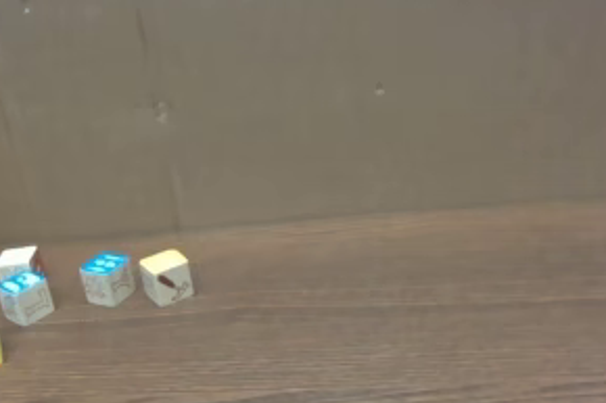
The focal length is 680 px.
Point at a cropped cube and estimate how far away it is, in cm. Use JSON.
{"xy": [164, 270], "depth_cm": 51.6}
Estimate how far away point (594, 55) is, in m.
0.539
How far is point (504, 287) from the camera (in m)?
0.476
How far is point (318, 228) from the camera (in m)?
0.612
